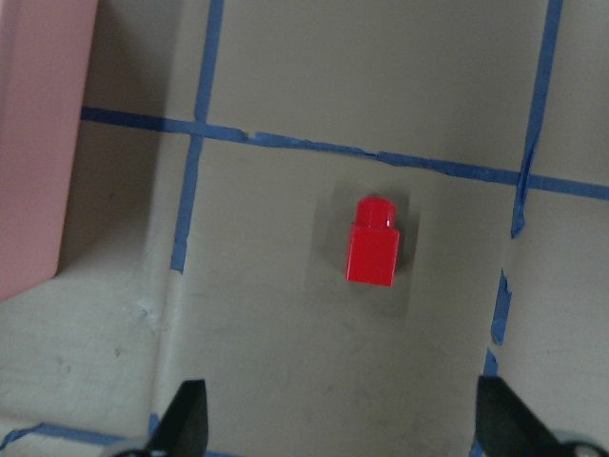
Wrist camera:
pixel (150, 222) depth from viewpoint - 32.5 cm
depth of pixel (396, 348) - 32.6 cm
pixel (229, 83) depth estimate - 31.7 cm
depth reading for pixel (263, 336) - 32.8 cm
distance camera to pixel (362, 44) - 31.3 cm
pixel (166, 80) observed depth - 31.9 cm
